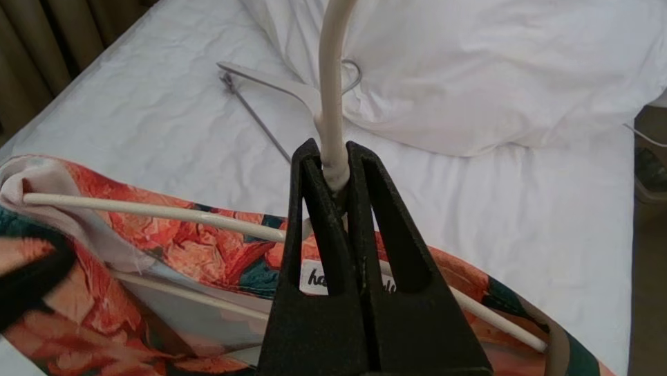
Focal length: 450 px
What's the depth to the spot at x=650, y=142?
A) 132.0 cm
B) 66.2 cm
A
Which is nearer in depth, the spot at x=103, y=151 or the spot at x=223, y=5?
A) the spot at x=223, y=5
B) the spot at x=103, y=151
B
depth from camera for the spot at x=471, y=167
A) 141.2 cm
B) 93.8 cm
B
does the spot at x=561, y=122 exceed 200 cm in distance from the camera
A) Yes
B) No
B
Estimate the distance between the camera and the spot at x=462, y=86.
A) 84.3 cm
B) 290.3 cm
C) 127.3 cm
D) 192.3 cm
A
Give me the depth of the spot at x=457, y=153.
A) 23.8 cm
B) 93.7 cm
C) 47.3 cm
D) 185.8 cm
B
